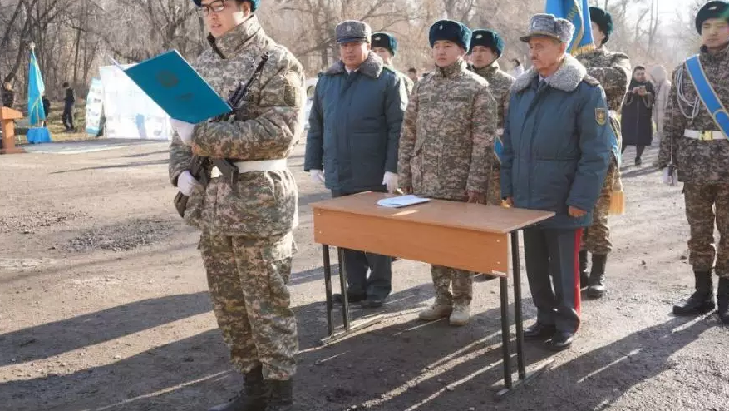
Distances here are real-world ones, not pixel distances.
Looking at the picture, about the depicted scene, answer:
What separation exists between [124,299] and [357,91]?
8.04 feet

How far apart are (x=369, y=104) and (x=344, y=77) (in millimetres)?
302

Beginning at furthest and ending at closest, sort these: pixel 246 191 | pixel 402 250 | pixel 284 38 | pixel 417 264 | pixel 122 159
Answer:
pixel 284 38
pixel 122 159
pixel 417 264
pixel 402 250
pixel 246 191

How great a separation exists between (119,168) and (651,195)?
938 cm

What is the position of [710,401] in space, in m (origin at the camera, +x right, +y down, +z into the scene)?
(1.76, 1.00, 3.50)

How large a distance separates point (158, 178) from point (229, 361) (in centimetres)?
814

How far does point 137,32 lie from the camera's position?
2696 cm

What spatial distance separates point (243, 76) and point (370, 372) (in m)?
1.89

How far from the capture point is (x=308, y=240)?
24.0ft

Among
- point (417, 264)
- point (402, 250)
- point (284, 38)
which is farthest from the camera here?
point (284, 38)

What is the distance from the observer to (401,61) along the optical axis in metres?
33.1

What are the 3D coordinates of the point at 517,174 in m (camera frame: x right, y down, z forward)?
(0.94, -0.19, 4.28)

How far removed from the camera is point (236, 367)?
3480mm

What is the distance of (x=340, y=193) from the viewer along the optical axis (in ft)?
17.4

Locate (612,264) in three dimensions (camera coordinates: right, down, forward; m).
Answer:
(2.21, 0.52, 6.15)

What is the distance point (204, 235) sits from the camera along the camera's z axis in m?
3.24

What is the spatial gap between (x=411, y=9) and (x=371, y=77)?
29160mm

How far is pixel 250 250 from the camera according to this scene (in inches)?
125

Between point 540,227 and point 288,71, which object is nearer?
point 288,71

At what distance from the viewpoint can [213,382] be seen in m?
3.99

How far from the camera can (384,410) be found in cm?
358

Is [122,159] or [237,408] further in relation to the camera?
[122,159]

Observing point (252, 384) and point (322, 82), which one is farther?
point (322, 82)
